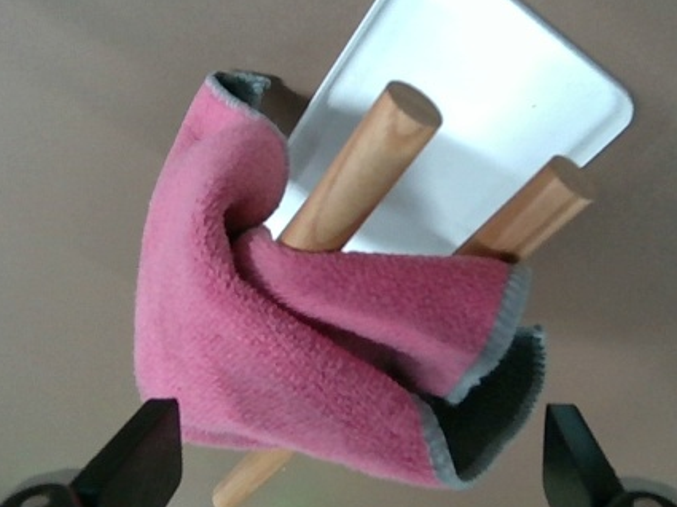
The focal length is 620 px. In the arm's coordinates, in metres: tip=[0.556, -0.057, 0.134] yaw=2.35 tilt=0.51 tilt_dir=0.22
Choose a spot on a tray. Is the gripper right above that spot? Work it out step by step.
Tray: pixel (494, 55)
Spot straight below the gripper: (364, 438)
Offset right in the image ≈ 0.010 m
Offset up in the image ≈ 0.067 m
Image right, in the arm's axes = (cos(yaw), sin(yaw)) = (cos(2.35), sin(2.35)) = (-0.703, 0.711)
Image up, in the arm's axes = (-sin(yaw), cos(yaw)) = (-0.711, -0.703)
Move = offset right × image right + offset up × image up = 0.010 × (-0.703, 0.711) + 0.067 × (-0.711, -0.703) = (-0.055, -0.040) m
Target = tip + move = (0.556, -0.057) + (-0.055, -0.040) = (0.501, -0.097) m
Length of the move = √((-0.055)² + (-0.040)²) = 0.068 m
Lined up (within 0.02 m)? 0.068 ≥ 0.02, so no
